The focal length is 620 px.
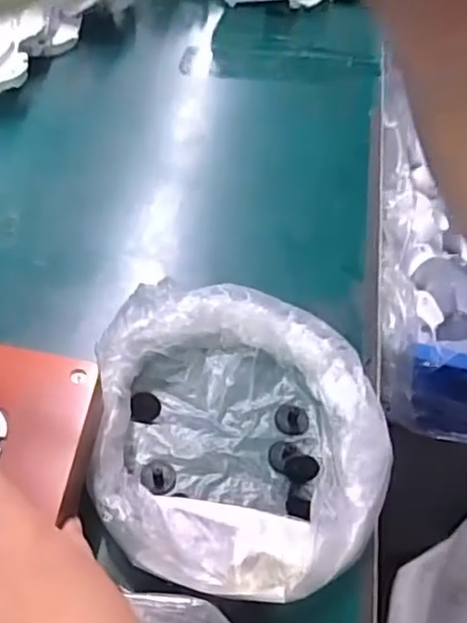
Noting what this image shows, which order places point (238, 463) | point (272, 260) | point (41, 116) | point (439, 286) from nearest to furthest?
point (238, 463) → point (272, 260) → point (41, 116) → point (439, 286)

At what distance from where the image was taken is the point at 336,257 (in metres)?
0.481

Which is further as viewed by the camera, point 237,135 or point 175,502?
point 237,135

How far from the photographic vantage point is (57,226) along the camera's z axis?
464 millimetres

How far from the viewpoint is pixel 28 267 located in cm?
43.8

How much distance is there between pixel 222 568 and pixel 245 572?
12mm

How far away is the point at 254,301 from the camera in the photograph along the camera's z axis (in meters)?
0.413

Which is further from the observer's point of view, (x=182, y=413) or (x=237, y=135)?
(x=237, y=135)

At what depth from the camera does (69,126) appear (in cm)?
52.1

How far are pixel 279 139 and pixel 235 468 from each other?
30.8 cm

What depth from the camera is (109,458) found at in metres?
0.324

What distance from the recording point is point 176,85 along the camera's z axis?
567 millimetres

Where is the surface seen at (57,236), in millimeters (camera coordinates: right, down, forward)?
(-132, -55, 458)

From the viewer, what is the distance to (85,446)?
1.003 ft

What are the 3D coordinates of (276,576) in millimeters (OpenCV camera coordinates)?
(21, 131, 300)

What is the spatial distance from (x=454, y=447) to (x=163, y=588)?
1.463 feet

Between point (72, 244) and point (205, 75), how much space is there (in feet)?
0.722

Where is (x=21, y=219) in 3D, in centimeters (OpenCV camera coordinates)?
(-16.1, -6.9, 46.1)

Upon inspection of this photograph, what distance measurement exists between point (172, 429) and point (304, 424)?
0.081 metres

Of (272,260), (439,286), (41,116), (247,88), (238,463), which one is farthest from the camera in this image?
(439,286)

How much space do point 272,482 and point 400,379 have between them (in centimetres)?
30.2

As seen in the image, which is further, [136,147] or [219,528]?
[136,147]

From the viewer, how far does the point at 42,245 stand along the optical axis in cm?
45.0
